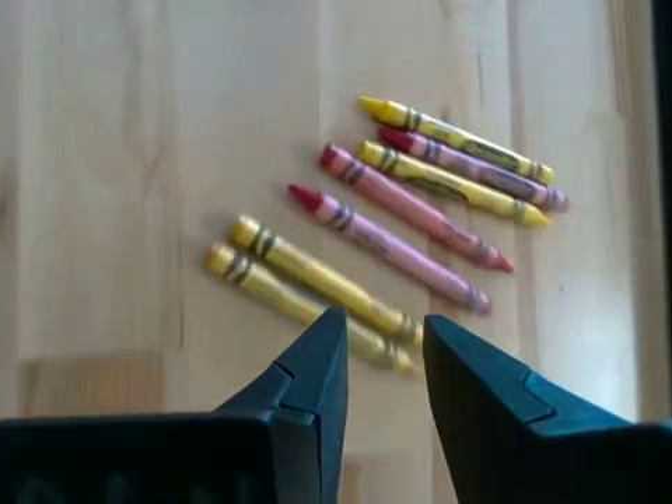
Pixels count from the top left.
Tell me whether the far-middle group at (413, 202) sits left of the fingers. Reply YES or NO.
NO
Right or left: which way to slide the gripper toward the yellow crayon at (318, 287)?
Left
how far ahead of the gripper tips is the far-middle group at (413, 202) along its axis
About 7.0cm
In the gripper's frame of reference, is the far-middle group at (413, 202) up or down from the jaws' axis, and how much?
1.4cm up
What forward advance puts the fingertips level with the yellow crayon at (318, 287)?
About 4.9cm
